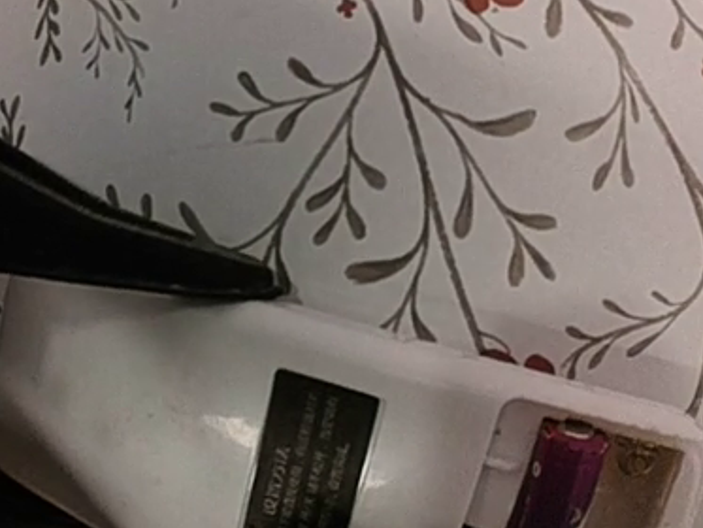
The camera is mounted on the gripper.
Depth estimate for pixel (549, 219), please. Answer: Pixel (549, 219) sits about 10.3 centimetres away.
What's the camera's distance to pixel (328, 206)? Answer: Roughly 11.6 centimetres from the viewpoint.
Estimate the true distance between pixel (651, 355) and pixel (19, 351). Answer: Around 11.7 centimetres.
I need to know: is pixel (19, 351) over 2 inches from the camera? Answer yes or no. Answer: Yes.
